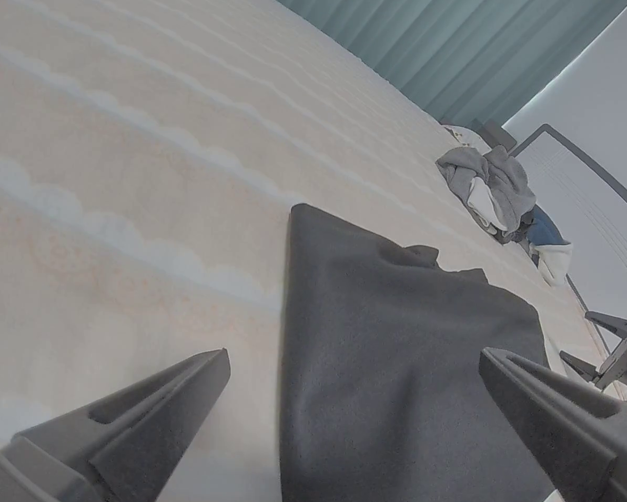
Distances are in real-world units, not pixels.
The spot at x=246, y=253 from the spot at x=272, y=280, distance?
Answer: 1.9 cm
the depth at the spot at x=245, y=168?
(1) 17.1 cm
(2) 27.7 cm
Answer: 1
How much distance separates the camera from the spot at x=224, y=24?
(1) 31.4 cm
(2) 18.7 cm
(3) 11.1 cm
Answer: 1
